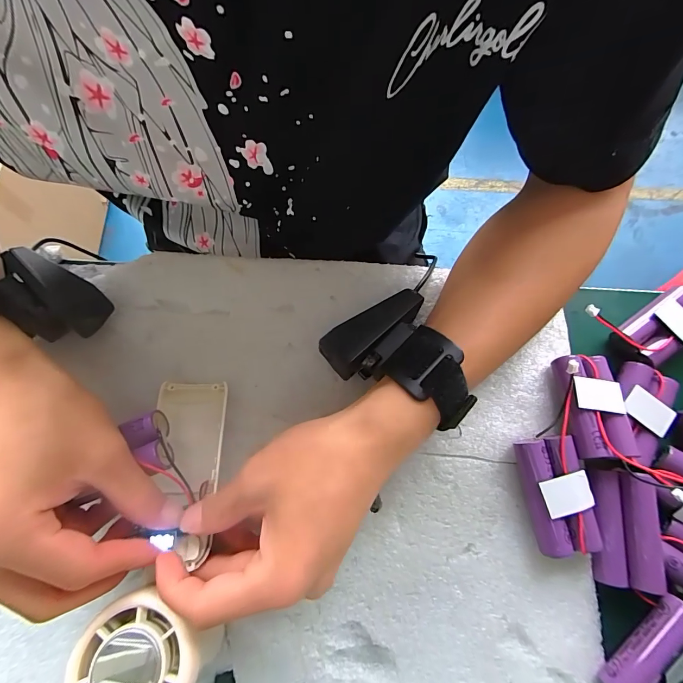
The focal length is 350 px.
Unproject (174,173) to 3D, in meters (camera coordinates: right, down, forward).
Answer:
(-0.103, -0.104, 0.217)

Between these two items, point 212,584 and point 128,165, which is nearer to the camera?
point 212,584

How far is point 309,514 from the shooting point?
0.156 m

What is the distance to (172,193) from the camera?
0.730 feet

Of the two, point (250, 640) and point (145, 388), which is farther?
point (145, 388)

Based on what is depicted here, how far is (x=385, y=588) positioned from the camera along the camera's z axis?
0.705 ft

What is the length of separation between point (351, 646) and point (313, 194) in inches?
11.60

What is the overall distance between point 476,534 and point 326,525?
119 millimetres

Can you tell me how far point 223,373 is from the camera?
0.797 feet

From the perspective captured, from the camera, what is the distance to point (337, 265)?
26.4 cm

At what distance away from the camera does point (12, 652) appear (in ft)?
0.658

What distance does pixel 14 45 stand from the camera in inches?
6.44

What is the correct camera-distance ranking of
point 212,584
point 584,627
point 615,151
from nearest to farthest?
point 212,584 < point 615,151 < point 584,627

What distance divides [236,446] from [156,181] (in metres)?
0.173

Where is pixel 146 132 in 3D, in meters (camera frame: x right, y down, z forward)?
(-0.113, -0.121, 0.203)

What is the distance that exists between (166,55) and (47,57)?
5.6cm

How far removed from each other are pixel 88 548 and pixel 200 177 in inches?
8.19

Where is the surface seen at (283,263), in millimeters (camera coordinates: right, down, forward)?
(-43, -58, 262)

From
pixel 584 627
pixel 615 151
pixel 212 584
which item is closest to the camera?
pixel 212 584

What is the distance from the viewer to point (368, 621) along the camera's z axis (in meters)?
0.211

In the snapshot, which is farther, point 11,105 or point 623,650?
point 623,650

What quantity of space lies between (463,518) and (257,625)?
0.139m

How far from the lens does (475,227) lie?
1.090m
